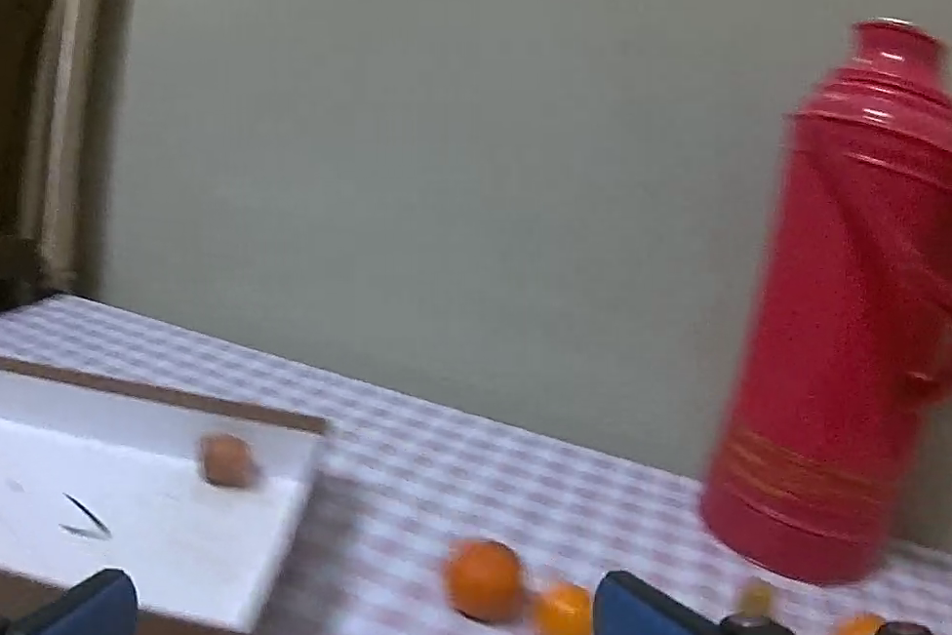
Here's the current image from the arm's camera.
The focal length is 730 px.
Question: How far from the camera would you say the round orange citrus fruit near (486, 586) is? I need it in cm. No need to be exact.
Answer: Roughly 33 centimetres from the viewpoint.

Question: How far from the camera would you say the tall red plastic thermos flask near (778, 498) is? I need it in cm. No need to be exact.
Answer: Roughly 41 centimetres from the viewpoint.

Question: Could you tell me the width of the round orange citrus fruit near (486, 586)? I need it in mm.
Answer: It measures about 37 millimetres.

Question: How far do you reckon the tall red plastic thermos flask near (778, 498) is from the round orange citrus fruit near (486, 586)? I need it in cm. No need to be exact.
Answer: That's roughly 22 centimetres.

